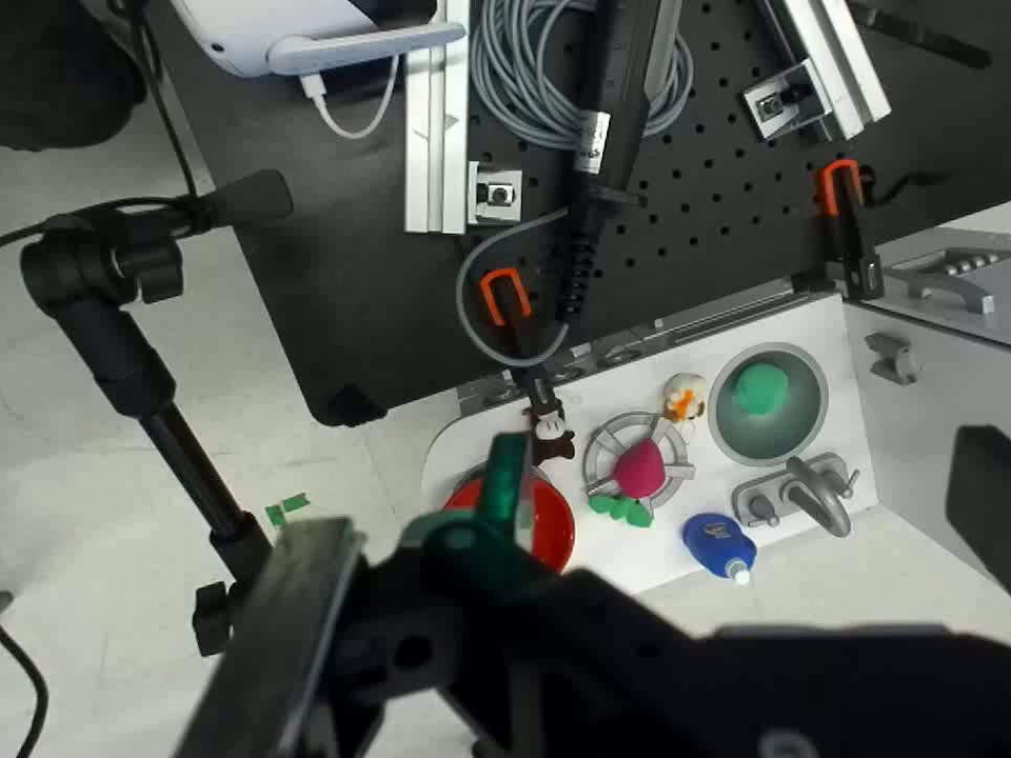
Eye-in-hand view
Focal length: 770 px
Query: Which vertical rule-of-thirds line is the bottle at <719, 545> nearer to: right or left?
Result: right
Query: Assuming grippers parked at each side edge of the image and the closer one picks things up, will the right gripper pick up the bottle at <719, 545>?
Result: yes
